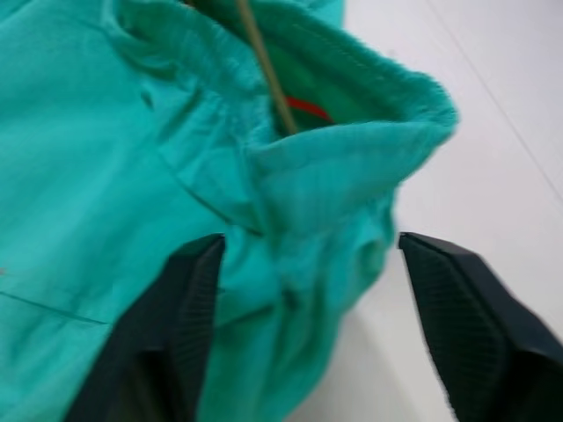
pixel (x=172, y=406) distance to camera: 66 mm
camera-to-pixel (x=400, y=243) distance: 97 mm
estimated depth of pixel (x=32, y=339): 104 mm
distance from camera to pixel (x=434, y=271): 83 mm
pixel (x=89, y=276) depth (from camera): 112 mm
pixel (x=32, y=339) / pixel (x=89, y=276) distance: 23 mm
